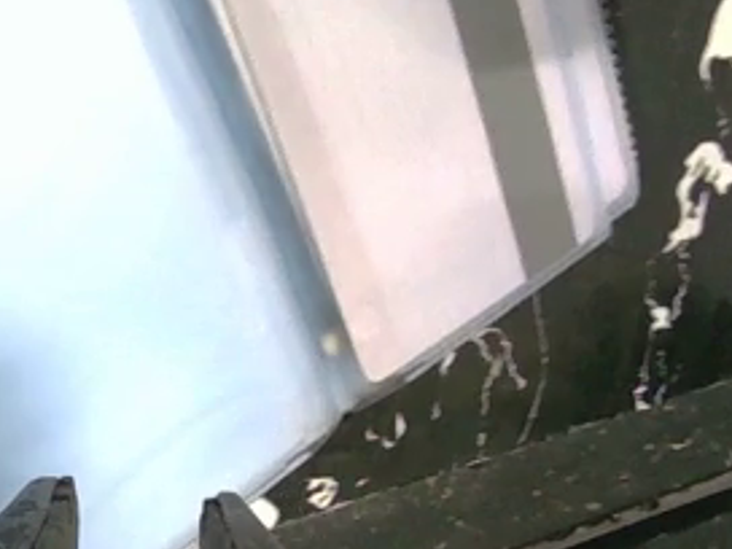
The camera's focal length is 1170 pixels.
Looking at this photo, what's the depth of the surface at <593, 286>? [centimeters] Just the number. 24.7
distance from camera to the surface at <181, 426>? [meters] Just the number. 0.180
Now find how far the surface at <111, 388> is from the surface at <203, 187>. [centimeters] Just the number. 3.3
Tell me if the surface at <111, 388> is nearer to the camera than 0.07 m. no
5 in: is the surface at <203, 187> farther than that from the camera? yes
